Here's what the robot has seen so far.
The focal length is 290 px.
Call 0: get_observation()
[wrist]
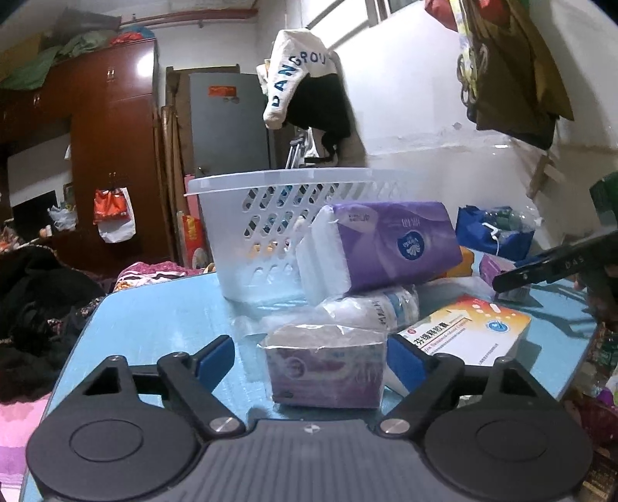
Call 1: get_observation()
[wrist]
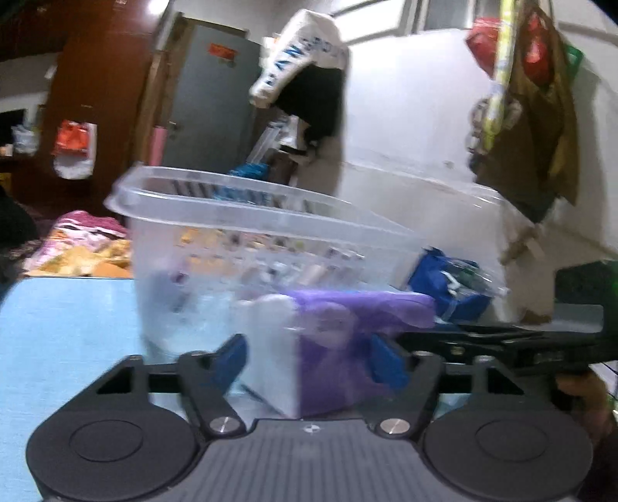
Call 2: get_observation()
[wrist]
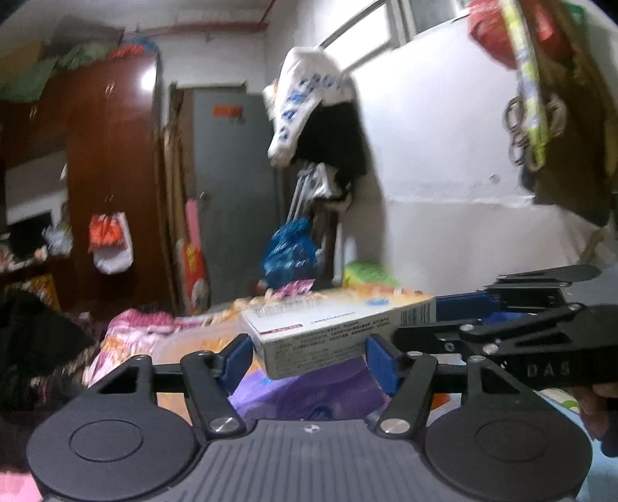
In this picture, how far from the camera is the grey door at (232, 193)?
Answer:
246 cm.
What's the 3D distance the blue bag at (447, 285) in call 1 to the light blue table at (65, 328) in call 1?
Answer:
81 cm.
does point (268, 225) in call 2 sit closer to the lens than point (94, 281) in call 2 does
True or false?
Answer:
False.
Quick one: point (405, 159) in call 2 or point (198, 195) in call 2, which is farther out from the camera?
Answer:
Point (198, 195) in call 2.
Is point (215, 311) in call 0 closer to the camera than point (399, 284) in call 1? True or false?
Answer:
True.
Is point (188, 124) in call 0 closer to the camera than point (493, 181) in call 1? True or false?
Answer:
False.
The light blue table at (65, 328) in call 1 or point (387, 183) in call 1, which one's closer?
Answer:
The light blue table at (65, 328) in call 1.
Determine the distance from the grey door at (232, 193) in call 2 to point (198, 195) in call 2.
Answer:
31 cm.
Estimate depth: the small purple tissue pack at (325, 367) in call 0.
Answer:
14 cm.
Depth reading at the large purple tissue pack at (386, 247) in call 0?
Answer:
21 cm.
